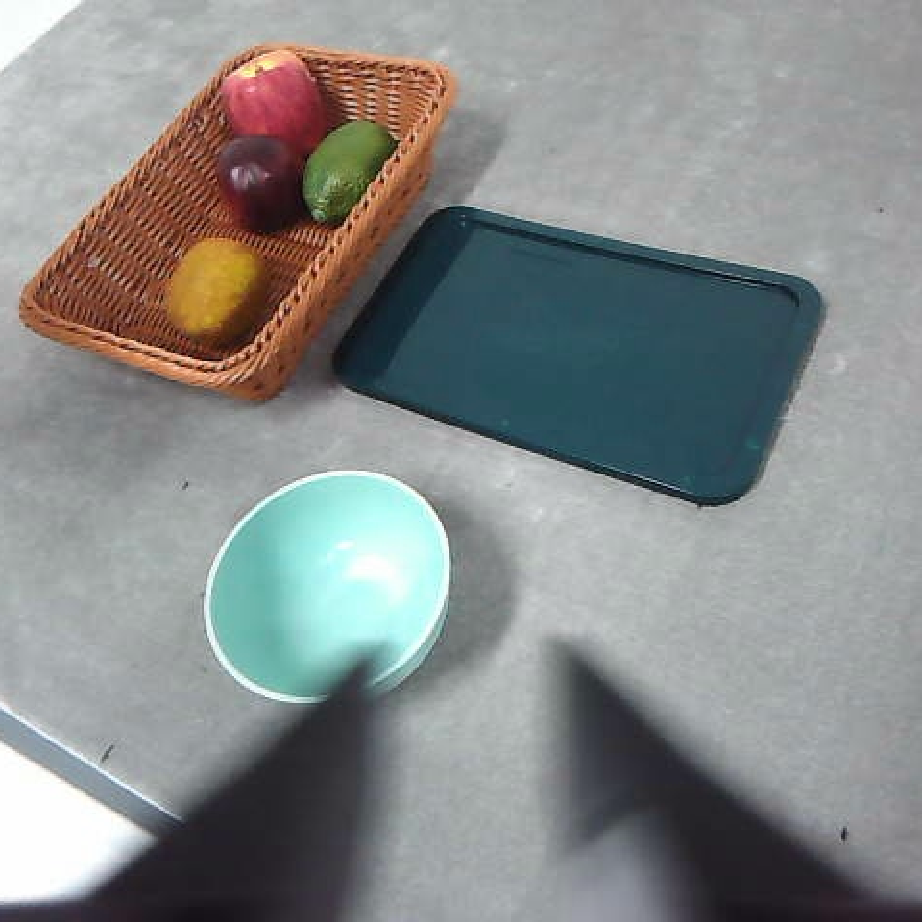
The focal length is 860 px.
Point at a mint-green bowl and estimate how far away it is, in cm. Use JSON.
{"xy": [327, 577], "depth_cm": 45.6}
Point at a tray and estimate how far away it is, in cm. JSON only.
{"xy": [609, 356], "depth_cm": 51.4}
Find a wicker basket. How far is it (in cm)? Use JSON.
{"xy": [93, 298], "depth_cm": 58.3}
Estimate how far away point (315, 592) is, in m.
0.453
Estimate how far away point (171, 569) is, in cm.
49.6
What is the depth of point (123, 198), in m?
0.593
